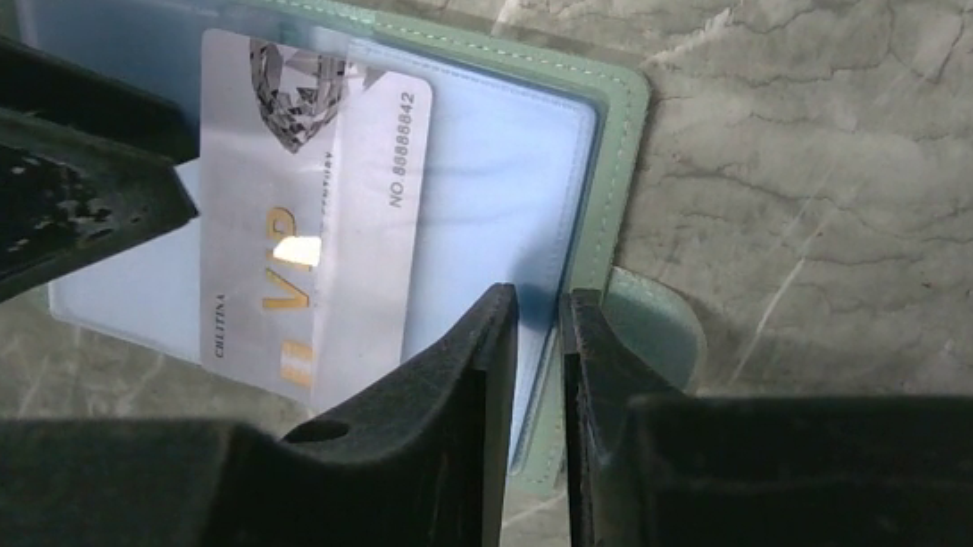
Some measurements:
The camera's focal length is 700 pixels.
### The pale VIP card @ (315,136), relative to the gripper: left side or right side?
left

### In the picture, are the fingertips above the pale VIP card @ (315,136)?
no

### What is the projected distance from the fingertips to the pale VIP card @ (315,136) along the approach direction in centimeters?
2.7 cm

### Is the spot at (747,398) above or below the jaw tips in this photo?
below

